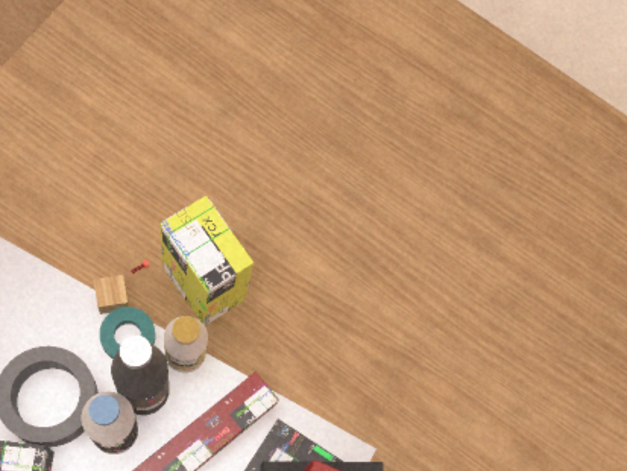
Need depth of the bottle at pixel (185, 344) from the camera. 105.3 cm
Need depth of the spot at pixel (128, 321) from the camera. 115.7 cm
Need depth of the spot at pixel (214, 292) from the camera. 105.4 cm
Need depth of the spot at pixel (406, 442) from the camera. 116.8 cm
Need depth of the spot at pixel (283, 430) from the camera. 113.8 cm
